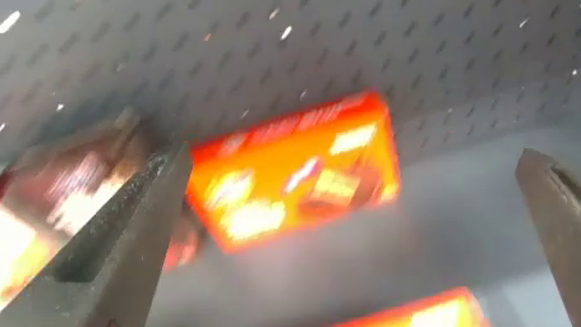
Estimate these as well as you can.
[request] Depth reading at the spot at (284, 42)? (Unit: millimetres) Just the number.
[reply] 320
[request] The spot at (67, 93) and the spot at (90, 323): which one is nearer to the camera?
[reply] spot at (90, 323)
[request] I need to know: is the spot at (262, 124) nearer the camera than the spot at (568, 201) is? Reply YES or NO.
[reply] NO.
[request] Distance between the spot at (284, 42) and the spot at (67, 93) please
(Unit: millimetres) Just the number.
[reply] 164
[request] Checking: how far is the spot at (483, 233) from my camera right now? (Unit: millimetres) Just the number.
[reply] 332
[request] Let me know the depth of the spot at (437, 290). (Unit: millimetres) Just the number.
[reply] 308
